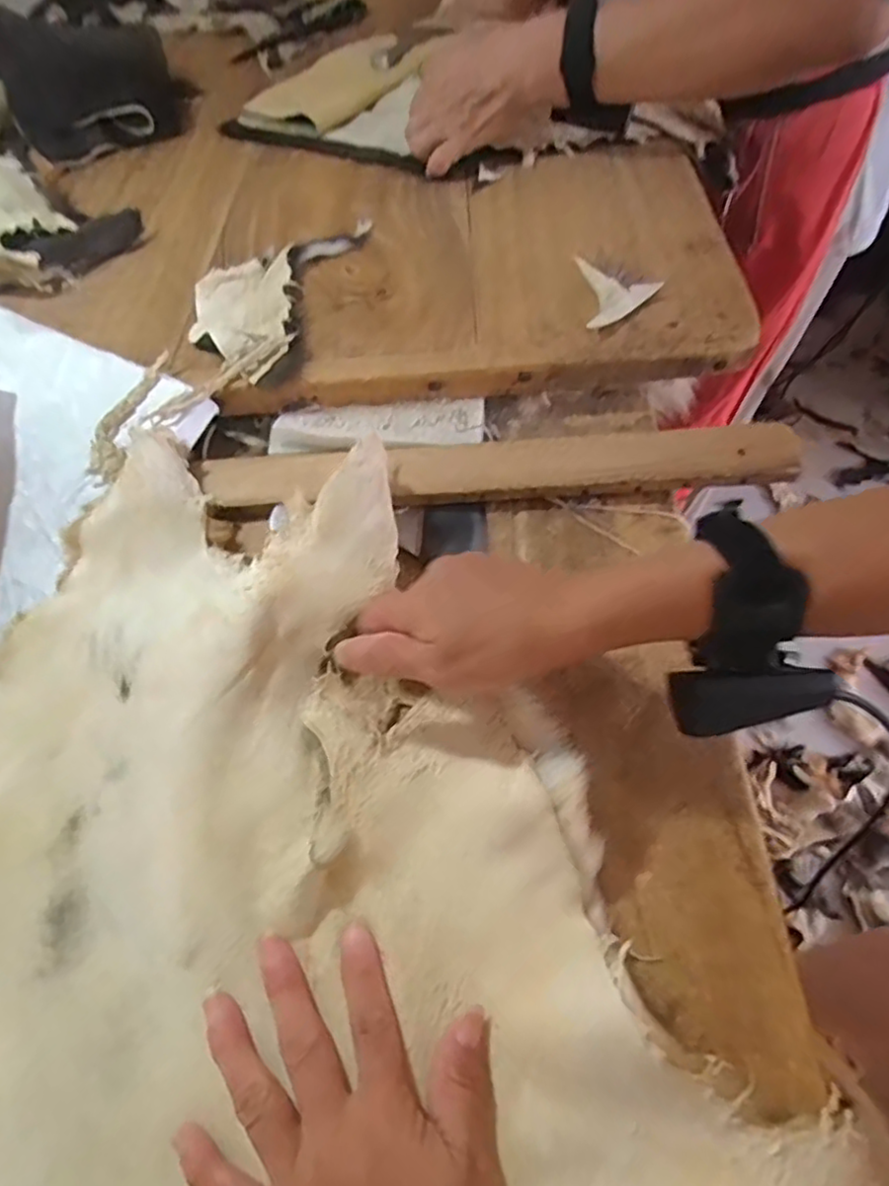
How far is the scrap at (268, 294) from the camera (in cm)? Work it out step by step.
Endpoints: (361, 221), (275, 387)
Physical span ≈ 14.6 cm
Apparent span = √((361 − 275)² + (387 − 221)²) = 187 px
Focal length ≈ 680 px
Distance = focal length × physical span ÷ apparent span = 680 × 14.6 ÷ 187 = 53.1 cm
